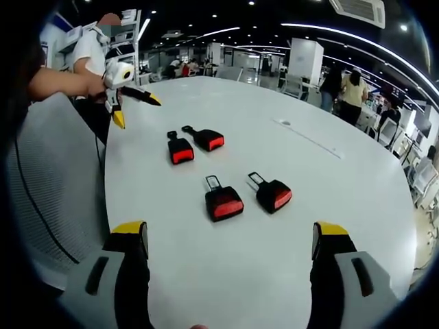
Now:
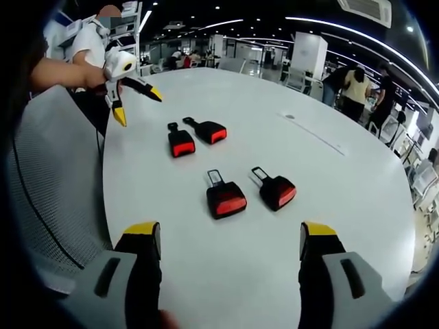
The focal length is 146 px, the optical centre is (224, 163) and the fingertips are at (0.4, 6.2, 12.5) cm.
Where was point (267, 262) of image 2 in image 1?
[265, 263]
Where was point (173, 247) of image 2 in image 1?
[170, 250]
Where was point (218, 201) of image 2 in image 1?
[216, 205]
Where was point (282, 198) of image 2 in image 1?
[278, 201]
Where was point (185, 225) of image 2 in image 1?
[184, 228]
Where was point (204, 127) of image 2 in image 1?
[202, 135]
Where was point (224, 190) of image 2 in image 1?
[222, 194]
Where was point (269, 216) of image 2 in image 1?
[266, 218]
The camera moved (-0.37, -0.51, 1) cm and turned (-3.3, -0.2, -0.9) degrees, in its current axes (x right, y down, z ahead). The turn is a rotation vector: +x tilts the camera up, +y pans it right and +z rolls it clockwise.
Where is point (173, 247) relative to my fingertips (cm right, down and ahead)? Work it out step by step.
In image 1: (170, 250)
Lens distortion: too large to triangulate
Depth by eye ≈ 16.2 cm
Right of the camera ≈ -6.7 cm
Down from the camera ≈ 11.1 cm
From the fingertips = (right, down, depth) - fingertips = (-6.7, 11.1, 16.2) - (0.4, 6.2, 12.5) = (-7.1, 4.9, 3.7) cm
Between the fingers? no
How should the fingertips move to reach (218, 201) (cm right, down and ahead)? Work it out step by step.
In image 1: (216, 205)
Lens distortion: small
With the camera's turn undone = (216, 205) rotated by (3.3, 0.2, 0.9) degrees = (216, 196)
Shift in y = 196 - 201 = -5 px, too small to triangulate
Depth by eye ≈ 19.7 cm
Right of the camera ≈ -0.8 cm
Down from the camera ≈ 5.3 cm
From the fingertips = (right, down, depth) - fingertips = (-0.8, 5.3, 19.7) - (0.4, 6.2, 12.5) = (-1.2, -0.9, 7.2) cm
Between the fingers? no
